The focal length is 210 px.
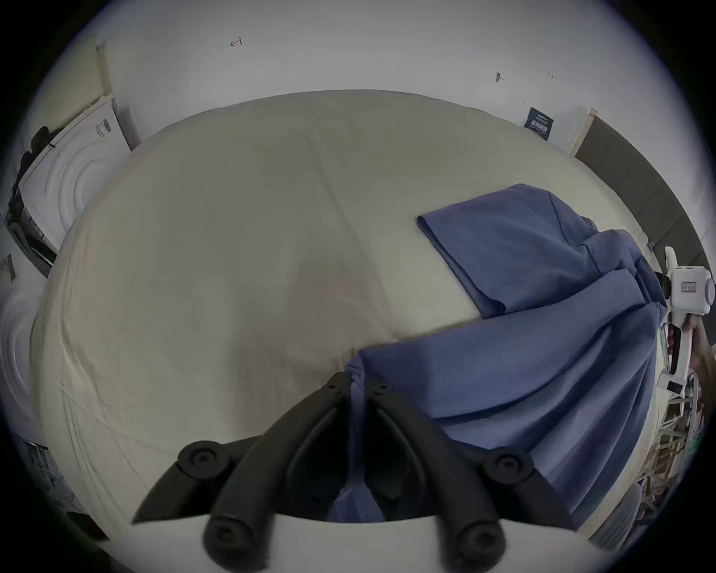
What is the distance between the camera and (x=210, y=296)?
0.12 m

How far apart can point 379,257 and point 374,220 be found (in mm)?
36

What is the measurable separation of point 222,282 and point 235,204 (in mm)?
86

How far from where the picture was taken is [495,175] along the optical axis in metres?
0.22

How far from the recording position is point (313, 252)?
14.2cm

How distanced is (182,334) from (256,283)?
66 mm

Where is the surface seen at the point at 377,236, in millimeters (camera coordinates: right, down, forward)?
(14, -38, 152)

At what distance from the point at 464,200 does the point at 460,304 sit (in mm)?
117

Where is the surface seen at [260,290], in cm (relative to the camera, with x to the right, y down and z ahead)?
(-6.3, 0.2, 12.7)

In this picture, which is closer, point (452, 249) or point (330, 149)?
point (452, 249)

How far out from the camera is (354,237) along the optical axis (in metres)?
0.15

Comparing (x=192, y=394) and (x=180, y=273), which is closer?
(x=192, y=394)

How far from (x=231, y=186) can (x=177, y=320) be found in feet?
0.49

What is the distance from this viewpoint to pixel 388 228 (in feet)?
0.51

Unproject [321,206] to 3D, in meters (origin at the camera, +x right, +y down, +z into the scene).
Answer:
(-0.031, -0.067, 0.165)

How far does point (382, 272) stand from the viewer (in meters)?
0.14

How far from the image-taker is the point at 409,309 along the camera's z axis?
12.5cm

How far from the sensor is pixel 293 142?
0.23m

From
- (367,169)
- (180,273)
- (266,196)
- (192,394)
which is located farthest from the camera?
(367,169)

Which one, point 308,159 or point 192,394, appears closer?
point 192,394

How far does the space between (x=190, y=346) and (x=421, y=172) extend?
0.856 feet

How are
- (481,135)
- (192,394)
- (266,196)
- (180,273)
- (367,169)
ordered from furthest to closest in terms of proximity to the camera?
(481,135) → (367,169) → (266,196) → (180,273) → (192,394)

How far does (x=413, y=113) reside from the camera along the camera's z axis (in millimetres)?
341
